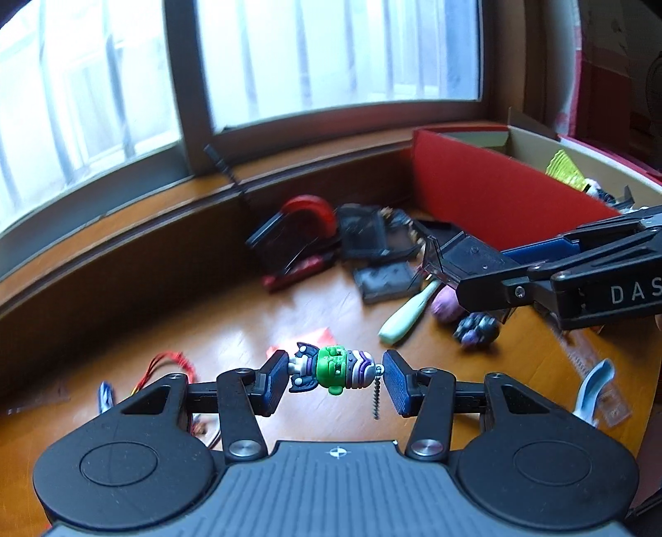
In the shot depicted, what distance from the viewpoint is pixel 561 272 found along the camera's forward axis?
0.297 feet

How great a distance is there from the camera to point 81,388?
21.9 cm

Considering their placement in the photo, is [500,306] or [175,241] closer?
[500,306]

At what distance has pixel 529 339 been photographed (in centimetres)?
24.1

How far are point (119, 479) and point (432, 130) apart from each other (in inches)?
18.94

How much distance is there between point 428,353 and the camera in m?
0.244

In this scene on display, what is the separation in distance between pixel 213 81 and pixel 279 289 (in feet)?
1.315

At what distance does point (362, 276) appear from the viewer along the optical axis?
0.316 meters

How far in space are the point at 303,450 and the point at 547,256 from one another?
0.579 ft

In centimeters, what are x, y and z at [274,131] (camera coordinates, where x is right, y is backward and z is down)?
(-9.1, -40.1, -21.7)

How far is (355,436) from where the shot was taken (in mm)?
194

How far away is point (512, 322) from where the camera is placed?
0.260 metres

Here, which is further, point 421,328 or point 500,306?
point 421,328

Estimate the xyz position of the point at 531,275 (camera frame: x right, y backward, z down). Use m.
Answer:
(0.080, -0.110, -0.003)

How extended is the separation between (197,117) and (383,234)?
0.916 feet

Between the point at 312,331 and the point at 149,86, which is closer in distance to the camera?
the point at 312,331

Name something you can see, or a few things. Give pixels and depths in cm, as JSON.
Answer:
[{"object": "mint green handle", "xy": [408, 312], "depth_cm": 26.6}, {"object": "case", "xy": [464, 258], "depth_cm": 17.5}]

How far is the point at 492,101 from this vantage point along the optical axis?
2.104ft
